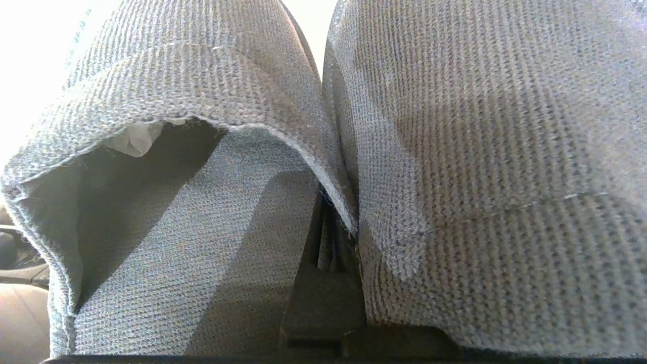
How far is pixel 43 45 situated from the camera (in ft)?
1.34

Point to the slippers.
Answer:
(354, 127)
